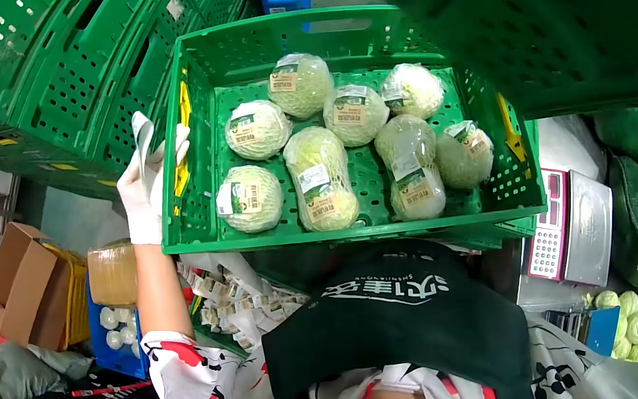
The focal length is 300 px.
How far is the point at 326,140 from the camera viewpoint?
511 mm

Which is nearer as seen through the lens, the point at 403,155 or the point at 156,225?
the point at 156,225

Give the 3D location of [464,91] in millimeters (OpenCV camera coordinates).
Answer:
(337, -251, 589)

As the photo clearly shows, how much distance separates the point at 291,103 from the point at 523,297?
0.75 meters

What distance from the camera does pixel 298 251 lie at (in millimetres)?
1335

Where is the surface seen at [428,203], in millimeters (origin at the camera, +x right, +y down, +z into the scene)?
(187, 5, 478)

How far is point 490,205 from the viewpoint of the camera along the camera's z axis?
1.802 ft

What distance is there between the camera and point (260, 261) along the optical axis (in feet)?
4.62

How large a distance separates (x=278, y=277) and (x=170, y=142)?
1087mm

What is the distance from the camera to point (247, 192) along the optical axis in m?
0.49

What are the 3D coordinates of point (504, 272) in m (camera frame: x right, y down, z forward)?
(0.921, 0.342, 1.209)

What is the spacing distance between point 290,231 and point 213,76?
15.18 inches

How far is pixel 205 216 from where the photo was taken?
0.56 meters

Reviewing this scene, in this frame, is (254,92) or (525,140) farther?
(254,92)

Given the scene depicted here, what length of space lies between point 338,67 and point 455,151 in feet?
1.05

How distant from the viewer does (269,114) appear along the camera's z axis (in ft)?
1.69

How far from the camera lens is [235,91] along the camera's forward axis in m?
0.65

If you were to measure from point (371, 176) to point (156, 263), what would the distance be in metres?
0.44

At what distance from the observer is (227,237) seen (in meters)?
0.60

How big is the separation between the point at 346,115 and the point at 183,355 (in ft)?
1.48

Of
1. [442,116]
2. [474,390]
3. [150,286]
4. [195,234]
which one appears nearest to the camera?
[474,390]

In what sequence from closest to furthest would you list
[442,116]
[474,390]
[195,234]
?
[474,390] → [195,234] → [442,116]
